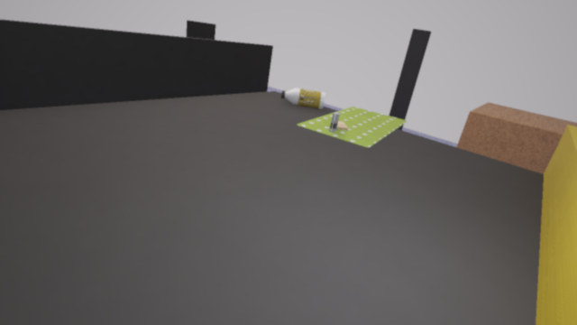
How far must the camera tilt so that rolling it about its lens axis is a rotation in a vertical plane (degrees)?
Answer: 22°.
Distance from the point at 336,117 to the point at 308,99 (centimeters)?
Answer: 28.2 centimetres.
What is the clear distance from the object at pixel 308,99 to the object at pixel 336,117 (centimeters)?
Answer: 23.5 centimetres.
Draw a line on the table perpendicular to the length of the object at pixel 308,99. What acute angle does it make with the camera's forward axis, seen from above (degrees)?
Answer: 2°.
